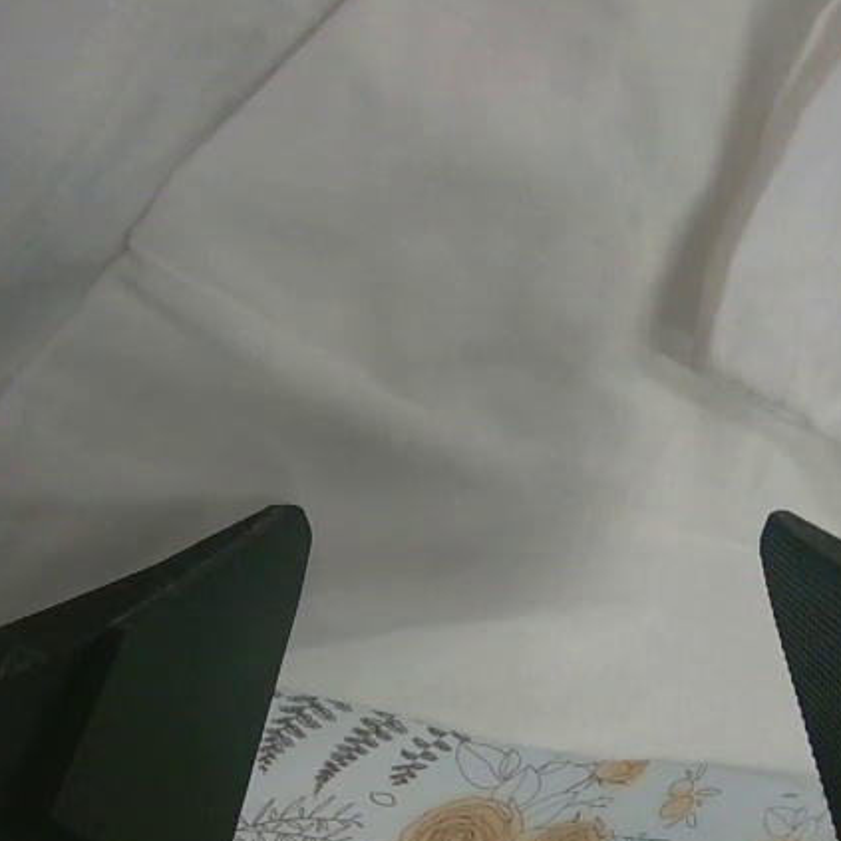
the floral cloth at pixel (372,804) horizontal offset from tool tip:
45mm left
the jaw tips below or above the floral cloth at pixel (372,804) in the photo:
above
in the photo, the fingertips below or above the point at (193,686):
above
